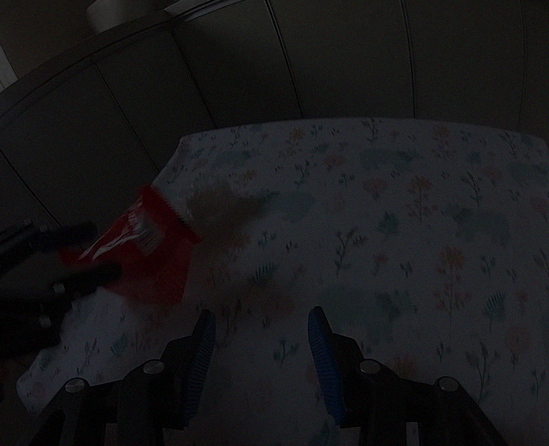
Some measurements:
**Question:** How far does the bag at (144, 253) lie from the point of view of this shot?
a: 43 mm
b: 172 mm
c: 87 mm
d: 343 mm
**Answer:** b

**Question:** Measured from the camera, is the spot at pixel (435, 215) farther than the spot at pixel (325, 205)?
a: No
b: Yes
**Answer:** a

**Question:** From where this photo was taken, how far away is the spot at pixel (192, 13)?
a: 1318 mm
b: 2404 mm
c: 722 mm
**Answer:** c

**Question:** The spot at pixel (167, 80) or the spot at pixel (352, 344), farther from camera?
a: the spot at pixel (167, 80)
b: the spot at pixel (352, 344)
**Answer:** a

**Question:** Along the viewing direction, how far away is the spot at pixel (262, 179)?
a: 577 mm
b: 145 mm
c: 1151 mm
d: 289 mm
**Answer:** d

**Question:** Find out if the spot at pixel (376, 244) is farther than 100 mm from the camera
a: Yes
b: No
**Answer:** a

